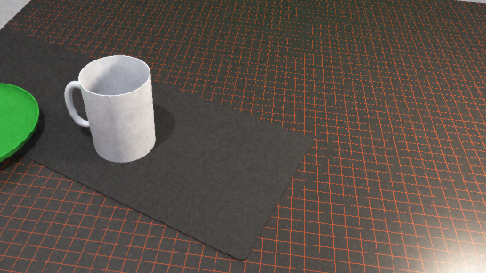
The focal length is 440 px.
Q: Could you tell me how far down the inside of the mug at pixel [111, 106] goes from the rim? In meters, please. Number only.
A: 0.113
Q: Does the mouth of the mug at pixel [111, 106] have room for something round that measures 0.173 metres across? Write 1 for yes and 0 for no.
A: 0
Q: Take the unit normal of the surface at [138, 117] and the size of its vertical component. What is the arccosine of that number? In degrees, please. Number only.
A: 89
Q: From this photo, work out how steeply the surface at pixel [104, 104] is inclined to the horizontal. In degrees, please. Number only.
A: 89
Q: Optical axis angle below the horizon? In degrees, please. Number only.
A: 43
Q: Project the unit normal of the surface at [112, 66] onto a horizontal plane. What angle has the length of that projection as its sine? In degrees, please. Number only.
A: 90
